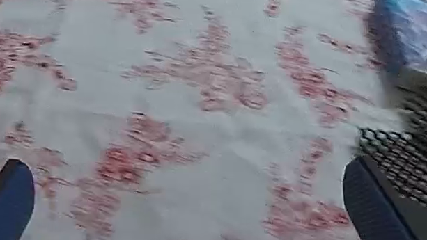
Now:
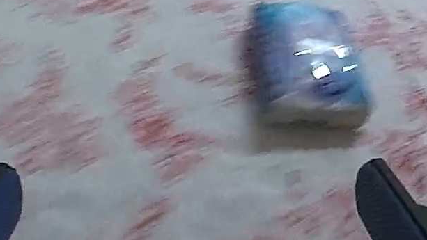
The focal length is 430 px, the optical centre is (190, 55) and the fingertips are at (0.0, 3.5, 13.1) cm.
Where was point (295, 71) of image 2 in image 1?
[418, 46]
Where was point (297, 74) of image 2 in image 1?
[420, 49]
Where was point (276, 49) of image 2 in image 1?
[402, 28]
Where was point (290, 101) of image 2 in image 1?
[416, 68]
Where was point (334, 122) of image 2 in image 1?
out of view
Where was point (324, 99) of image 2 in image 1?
out of view
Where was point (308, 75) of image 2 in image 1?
out of view
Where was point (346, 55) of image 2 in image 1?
out of view
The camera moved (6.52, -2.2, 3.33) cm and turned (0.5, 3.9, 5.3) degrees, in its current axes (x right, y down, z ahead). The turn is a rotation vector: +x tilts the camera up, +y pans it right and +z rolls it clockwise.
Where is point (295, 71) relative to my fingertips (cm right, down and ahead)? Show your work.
Match in image 1: (418, 46)
Lens distortion: too large to triangulate
Depth ≈ 20.0 cm
Right of the camera = (x − centre x) × depth / focal length = (295 − 190) × 20.0 / 430 = 4.9 cm
Down from the camera = (y − centre y) × depth / focal length = (71 − 55) × 20.0 / 430 = 0.7 cm
From the fingertips = (right, down, depth) − fingertips = (4.9, 0.7, 20.0) − (0.0, 3.5, 13.1) = (4.9, -2.8, 6.9) cm
Between the fingers? no
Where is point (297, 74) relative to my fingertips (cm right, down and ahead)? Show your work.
Match in image 1: (420, 49)
Lens distortion: too large to triangulate
Depth ≈ 19.9 cm
Right of the camera = (x − centre x) × depth / focal length = (297 − 190) × 19.9 / 430 = 5.0 cm
Down from the camera = (y − centre y) × depth / focal length = (74 − 55) × 19.9 / 430 = 0.9 cm
From the fingertips = (right, down, depth) − fingertips = (5.0, 0.9, 19.9) − (0.0, 3.5, 13.1) = (5.0, -2.6, 6.8) cm
Between the fingers? no
